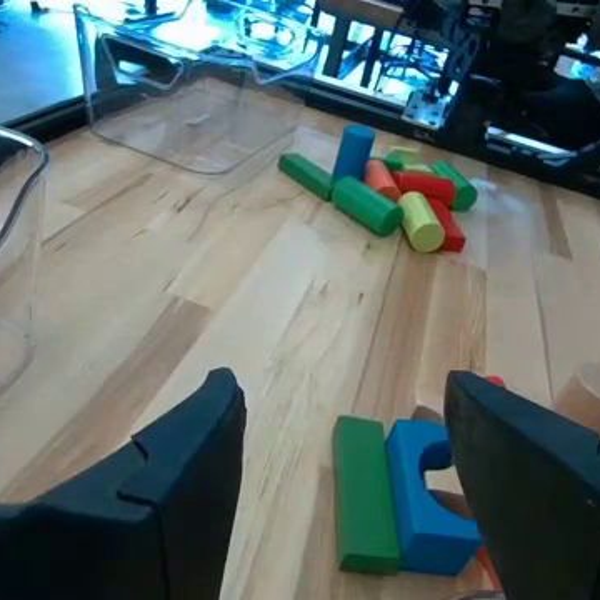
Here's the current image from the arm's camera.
For the TCP to aim directly at the blue block @ column 440, row 540, the required in-plane correction is five centimetres right and eleven centimetres down.
The horizontal and vertical correction to target the wooden cylinder @ column 595, row 399 is fourteen centimetres right and eight centimetres down.
The vertical component of the green bar @ column 369, row 555's offset from the gripper axis, in the wrist image, is twelve centimetres down.
The left/right gap between the gripper fingers and the green bar @ column 369, row 555 measures two centimetres right.
Along the tool axis, the green bar @ column 369, row 555 sits beyond the tool tip by eight centimetres.
As far as I can tell, the blue block @ column 440, row 540 is twenty-two centimetres from the camera.
